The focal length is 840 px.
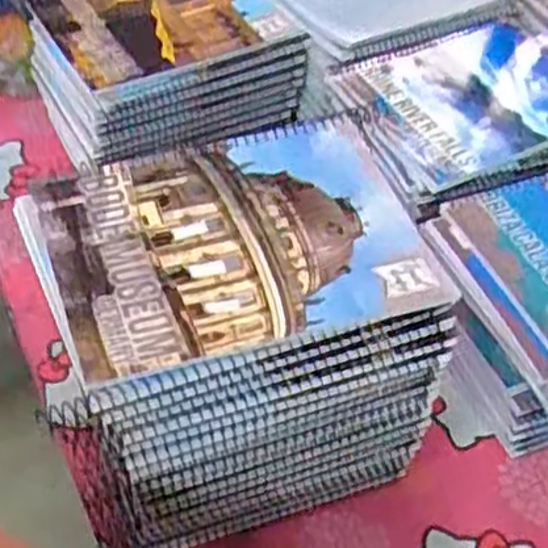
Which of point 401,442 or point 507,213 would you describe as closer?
point 401,442

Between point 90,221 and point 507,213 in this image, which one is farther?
point 507,213

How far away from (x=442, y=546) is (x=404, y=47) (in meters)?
0.419

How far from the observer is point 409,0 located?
84.2 centimetres

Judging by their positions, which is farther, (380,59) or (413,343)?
(380,59)

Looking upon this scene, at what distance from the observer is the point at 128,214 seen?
1.521ft

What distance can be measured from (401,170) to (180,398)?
0.989 feet

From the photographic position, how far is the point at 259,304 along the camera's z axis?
43.0 centimetres

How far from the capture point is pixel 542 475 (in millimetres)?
604

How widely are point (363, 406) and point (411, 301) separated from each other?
0.086 m

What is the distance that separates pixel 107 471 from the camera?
0.432 m

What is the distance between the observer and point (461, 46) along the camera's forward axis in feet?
2.429

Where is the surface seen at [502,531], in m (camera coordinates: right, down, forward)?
(0.157, 0.177, 0.572)

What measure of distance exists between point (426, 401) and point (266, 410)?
0.124 m

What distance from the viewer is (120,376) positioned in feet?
1.294

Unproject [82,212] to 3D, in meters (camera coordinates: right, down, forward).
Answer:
(-0.106, -0.034, 0.463)

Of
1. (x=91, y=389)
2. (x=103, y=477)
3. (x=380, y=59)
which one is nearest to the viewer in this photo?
(x=91, y=389)

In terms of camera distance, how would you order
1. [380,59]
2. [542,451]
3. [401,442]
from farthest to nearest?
[380,59], [542,451], [401,442]

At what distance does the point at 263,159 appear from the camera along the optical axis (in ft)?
1.653

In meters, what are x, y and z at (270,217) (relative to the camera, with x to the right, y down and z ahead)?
(-0.002, -0.031, 0.470)

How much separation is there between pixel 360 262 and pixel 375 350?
0.049 metres

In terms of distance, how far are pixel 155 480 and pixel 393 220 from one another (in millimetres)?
198

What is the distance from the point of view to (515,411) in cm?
58.9
